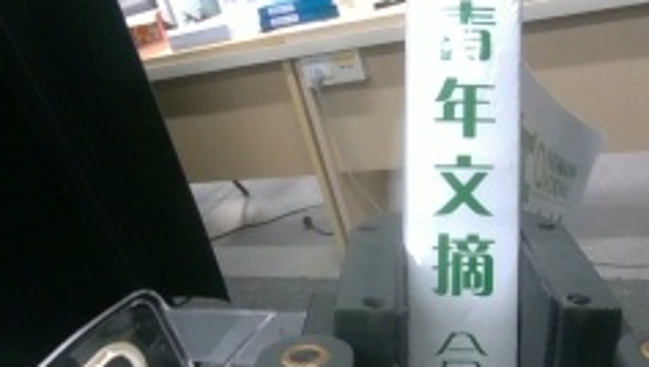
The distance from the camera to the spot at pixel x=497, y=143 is 0.1 metres.
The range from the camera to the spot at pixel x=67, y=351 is 0.3 metres.
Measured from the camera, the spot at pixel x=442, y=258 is 0.1 metres away.
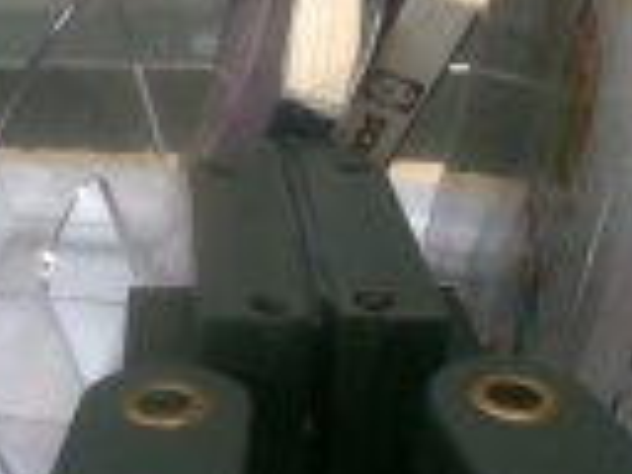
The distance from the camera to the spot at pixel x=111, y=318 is 0.4 metres.
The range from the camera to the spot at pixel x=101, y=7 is 0.3 metres.
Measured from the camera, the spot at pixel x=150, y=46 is 0.4 metres away.
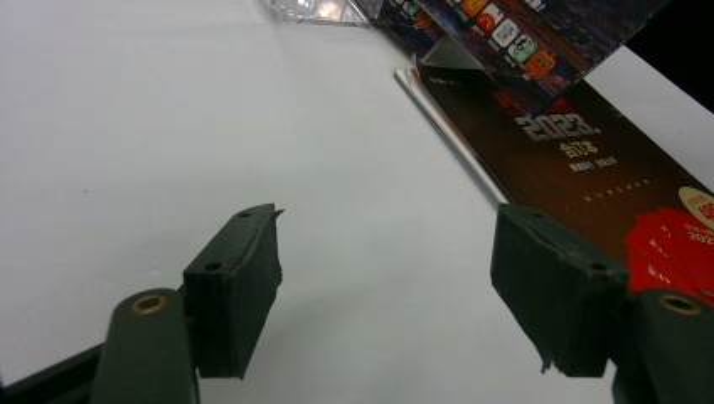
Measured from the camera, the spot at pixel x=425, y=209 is 0.2 metres away.
